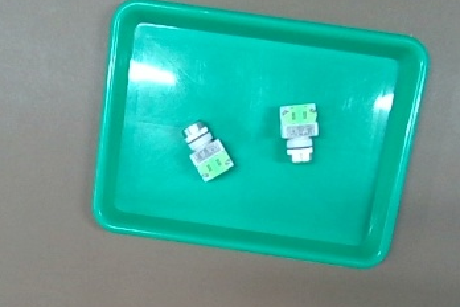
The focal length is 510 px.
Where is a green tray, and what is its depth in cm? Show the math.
Location: (185, 65)
Endpoints: (104, 112), (409, 155)
Apparent size = √((409 − 104)² + (155 − 112)²) = 308 px
Physical size ≈ 33.4 cm
Depth = focal length × physical size / apparent size = 510 × 33.4 / 308 = 55.3 cm
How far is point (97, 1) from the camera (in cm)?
55.6
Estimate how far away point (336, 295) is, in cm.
61.1
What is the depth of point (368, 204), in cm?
58.8
